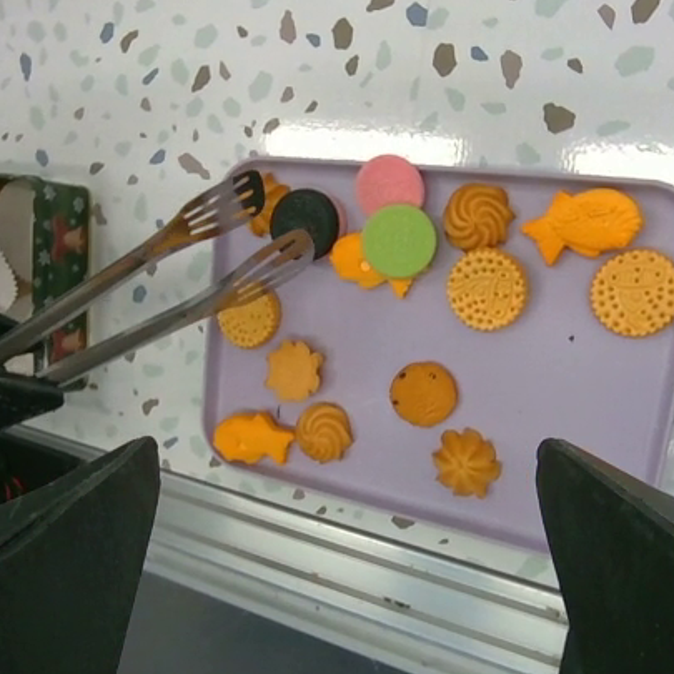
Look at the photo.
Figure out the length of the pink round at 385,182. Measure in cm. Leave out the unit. 4.3
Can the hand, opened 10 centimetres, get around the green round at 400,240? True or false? true
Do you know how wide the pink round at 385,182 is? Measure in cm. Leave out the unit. 2.9
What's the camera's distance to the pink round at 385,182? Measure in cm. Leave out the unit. 39.4
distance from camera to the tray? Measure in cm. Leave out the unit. 38.3
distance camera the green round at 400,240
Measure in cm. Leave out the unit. 38.9
